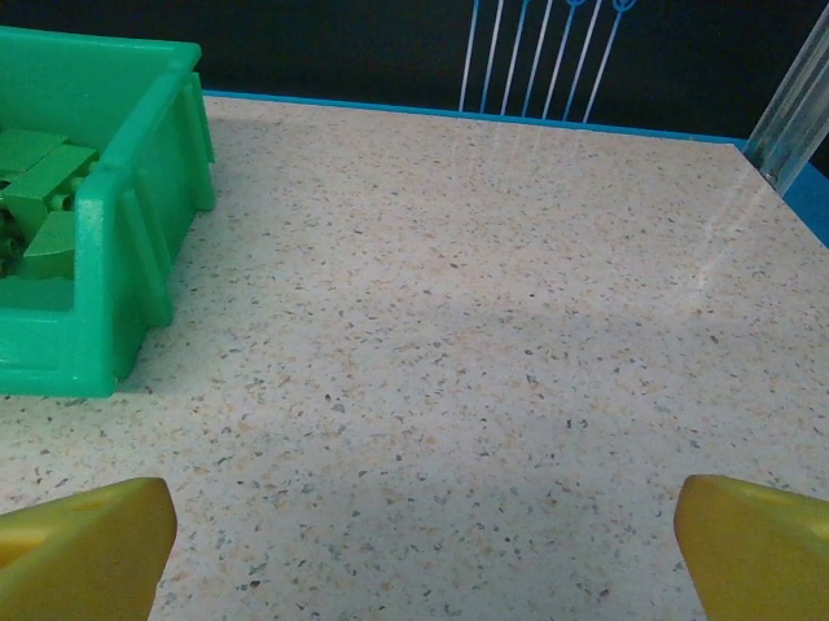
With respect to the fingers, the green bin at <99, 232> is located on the left.
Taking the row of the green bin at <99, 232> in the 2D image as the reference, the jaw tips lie below it.
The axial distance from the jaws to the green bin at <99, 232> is 9cm.
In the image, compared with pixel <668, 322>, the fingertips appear lower.
